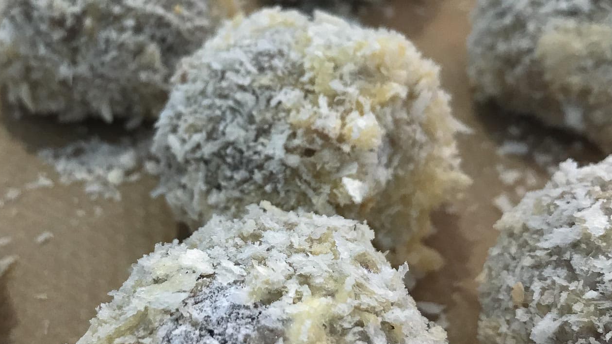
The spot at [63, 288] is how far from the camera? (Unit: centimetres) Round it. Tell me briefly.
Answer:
Estimated at 17 cm.
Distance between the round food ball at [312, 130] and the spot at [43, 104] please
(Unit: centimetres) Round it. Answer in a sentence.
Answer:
That's roughly 6 cm.
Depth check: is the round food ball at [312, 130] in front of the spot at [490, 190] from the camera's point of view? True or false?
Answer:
True.
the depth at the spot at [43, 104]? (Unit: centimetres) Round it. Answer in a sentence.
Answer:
It's about 19 cm away.
